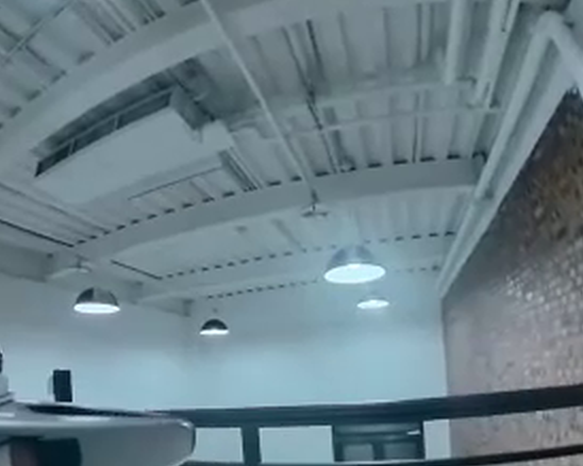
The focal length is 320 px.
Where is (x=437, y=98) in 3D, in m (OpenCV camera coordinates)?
(0.989, -1.014, 2.267)

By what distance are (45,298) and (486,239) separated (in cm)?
570.0

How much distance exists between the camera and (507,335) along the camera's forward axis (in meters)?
2.261

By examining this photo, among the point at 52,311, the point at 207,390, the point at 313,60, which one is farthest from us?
the point at 207,390

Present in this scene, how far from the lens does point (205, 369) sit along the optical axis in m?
5.542

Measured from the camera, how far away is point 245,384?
204.70 inches

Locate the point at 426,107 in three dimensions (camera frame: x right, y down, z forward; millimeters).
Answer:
(953, -979, 2373)

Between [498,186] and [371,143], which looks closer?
[498,186]

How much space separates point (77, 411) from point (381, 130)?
2.808 m

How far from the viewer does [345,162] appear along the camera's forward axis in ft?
10.055

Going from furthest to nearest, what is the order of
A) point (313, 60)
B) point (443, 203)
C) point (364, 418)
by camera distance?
point (443, 203)
point (313, 60)
point (364, 418)

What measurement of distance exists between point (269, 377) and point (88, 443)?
218.18 inches

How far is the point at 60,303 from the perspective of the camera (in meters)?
4.444

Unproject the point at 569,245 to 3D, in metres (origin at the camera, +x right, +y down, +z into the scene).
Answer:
(1.441, -0.047, 1.392)

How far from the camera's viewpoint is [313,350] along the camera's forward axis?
16.760 feet

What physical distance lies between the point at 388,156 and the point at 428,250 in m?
2.018

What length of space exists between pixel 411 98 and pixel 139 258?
4064 millimetres

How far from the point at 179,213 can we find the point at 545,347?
3567 millimetres

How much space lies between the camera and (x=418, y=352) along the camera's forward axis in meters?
4.661

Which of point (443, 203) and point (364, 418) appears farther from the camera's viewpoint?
point (443, 203)

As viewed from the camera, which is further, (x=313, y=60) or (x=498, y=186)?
(x=498, y=186)

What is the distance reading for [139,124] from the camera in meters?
2.049

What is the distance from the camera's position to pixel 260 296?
5762 millimetres
